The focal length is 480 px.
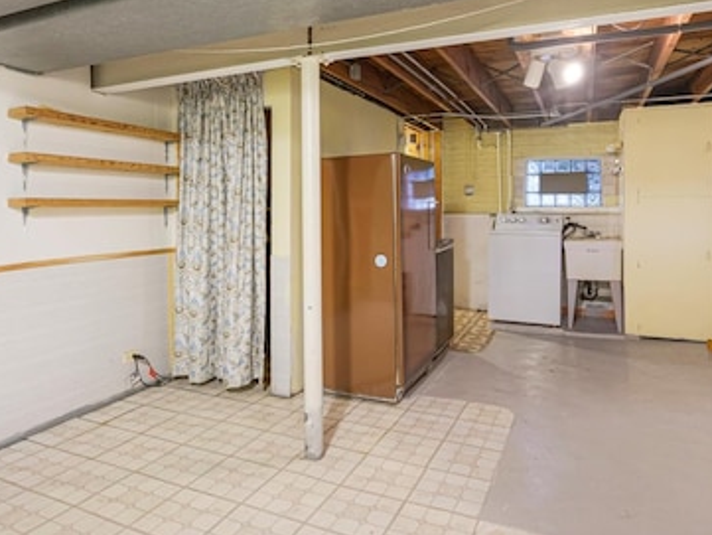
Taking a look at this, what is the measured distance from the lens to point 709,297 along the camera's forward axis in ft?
15.2

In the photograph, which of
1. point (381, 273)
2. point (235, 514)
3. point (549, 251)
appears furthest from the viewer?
point (549, 251)

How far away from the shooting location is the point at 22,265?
286cm

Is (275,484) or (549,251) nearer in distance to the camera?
(275,484)

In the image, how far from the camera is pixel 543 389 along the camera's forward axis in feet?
12.0

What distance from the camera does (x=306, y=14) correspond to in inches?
77.6

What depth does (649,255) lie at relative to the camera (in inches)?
189

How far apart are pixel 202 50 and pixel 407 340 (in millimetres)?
2399

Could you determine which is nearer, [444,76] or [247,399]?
[247,399]

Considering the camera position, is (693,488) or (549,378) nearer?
(693,488)

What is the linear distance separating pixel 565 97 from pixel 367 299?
131 inches

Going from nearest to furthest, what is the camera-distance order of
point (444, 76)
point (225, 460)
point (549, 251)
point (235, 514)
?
point (235, 514)
point (225, 460)
point (444, 76)
point (549, 251)

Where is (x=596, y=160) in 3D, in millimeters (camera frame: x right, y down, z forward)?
(2946, -1339, 5814)

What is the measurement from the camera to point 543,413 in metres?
3.24

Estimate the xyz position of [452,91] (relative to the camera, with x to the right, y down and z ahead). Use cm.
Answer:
(96, -178, 466)

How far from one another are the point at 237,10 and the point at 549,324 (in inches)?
182

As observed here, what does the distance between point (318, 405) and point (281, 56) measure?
199 centimetres

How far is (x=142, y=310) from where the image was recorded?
3.65 metres

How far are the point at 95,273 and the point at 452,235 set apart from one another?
4415mm

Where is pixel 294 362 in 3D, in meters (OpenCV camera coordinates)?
(-0.44, 0.65, 3.53)

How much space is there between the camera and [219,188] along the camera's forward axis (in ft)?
11.6

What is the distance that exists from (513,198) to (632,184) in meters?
1.63

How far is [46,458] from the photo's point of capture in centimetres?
272
